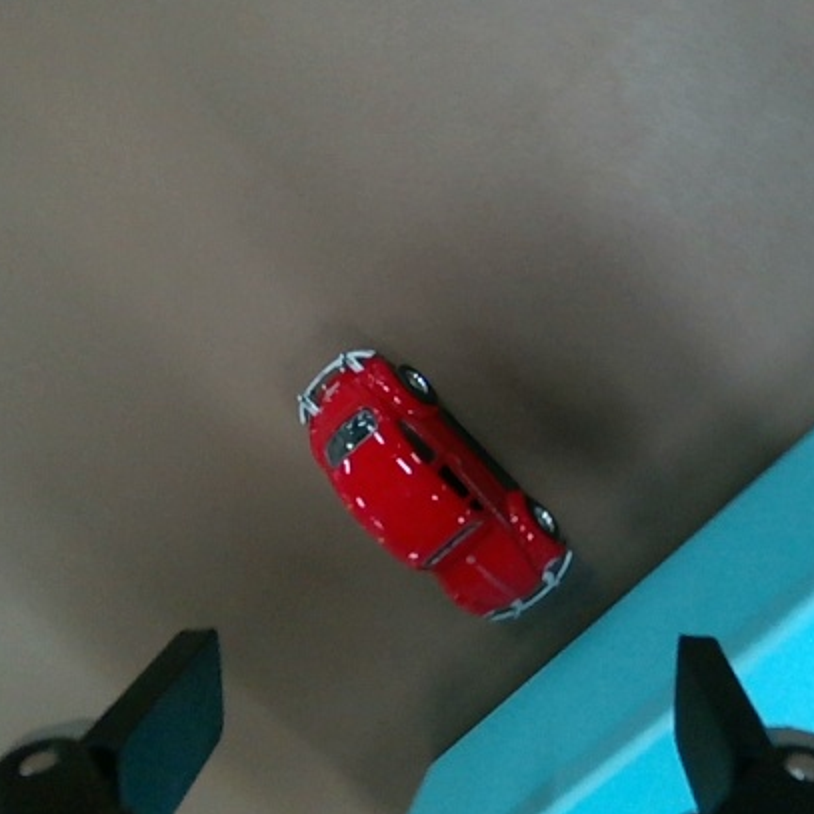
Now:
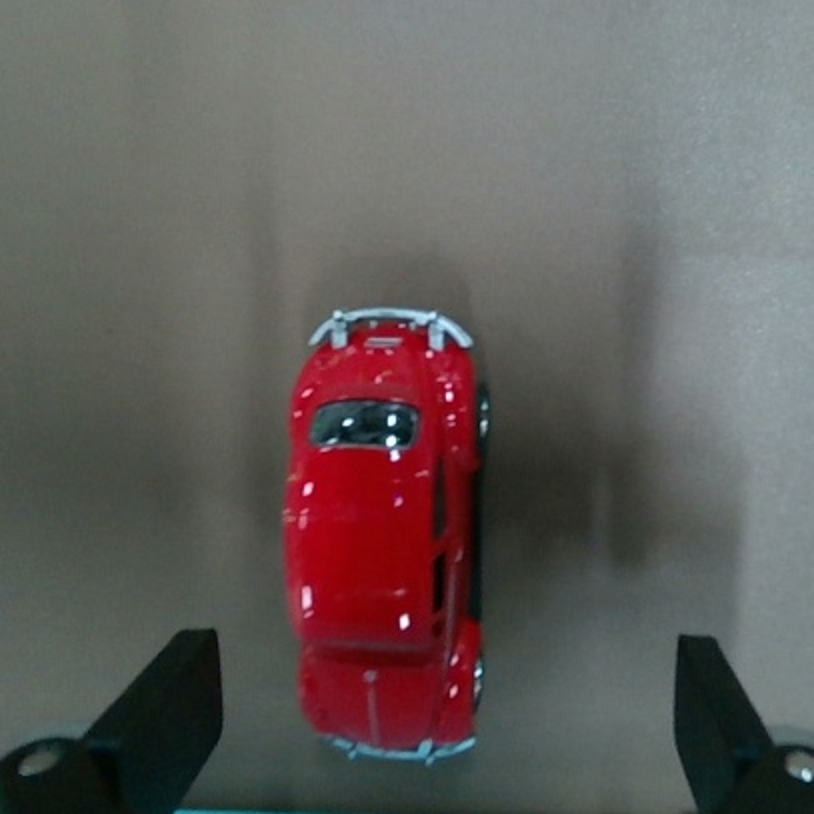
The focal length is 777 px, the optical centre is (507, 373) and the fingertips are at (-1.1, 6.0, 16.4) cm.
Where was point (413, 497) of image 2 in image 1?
[401, 448]
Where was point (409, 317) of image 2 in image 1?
[333, 367]
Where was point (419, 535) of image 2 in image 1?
[418, 467]
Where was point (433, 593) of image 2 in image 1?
[456, 487]
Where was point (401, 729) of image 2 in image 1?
[517, 576]
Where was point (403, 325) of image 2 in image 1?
[335, 373]
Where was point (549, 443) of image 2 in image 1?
[468, 363]
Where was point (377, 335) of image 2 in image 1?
[327, 389]
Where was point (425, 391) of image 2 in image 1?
[369, 397]
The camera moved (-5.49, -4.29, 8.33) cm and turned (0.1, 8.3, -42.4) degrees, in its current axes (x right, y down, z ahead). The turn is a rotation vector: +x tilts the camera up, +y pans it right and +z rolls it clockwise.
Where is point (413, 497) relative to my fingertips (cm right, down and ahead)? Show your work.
Same point in image 1: (401, 448)
Lens distortion: small
Corrected for the turn = (401, 448) rotated by (-0.1, -8.3, 42.4) degrees = (269, 317)
Parallax in y = 317 - 497 = -180 px
Pixels from centre = 317 - 373 = -56 px
Depth = (focal length × move down - pixels from centre × move ahead) / parallax = (777 × (-4.29) - (-56) × 8.33) / (-180) = (-3333.33 - (-466.48)) / (-180) = -2866.85 / (-180) = 15.9 cm
Right of the camera = (x - centre x) × depth / focal length = (413 - 507) × 15.9 / 777 = -1.9 cm
Down from the camera = (y - centre y) × depth / focal length = (497 - 373) × 15.9 / 777 = 2.5 cm
Offset = (right, down, depth) - fingertips = (-1.9, 2.5, 15.9) - (-1.1, 6.0, 16.4) = (-0.8, -3.5, -0.5) cm
Between the fingers? no
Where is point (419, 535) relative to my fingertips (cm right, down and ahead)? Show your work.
Same point in image 1: (418, 467)
Lens distortion: small
Corrected for the turn = (418, 467) rotated by (-0.1, -8.3, 42.4) degrees = (269, 343)
Parallax in y = 343 - 535 = -192 px
Pixels from centre = 343 - 373 = -30 px
Depth = (focal length × move down - pixels from centre × move ahead) / parallax = (777 × (-4.29) - (-30) × 8.33) / (-192) = (-3333.33 - (-249.9)) / (-192) = -3083.43 / (-192) = 16.1 cm
Right of the camera = (x - centre x) × depth / focal length = (419 - 507) × 16.1 / 777 = -1.8 cm
Down from the camera = (y - centre y) × depth / focal length = (535 - 373) × 16.1 / 777 = 3.4 cm
Offset = (right, down, depth) - fingertips = (-1.8, 3.4, 16.1) - (-1.1, 6.0, 16.4) = (-0.7, -2.6, -0.3) cm
Between the fingers? no
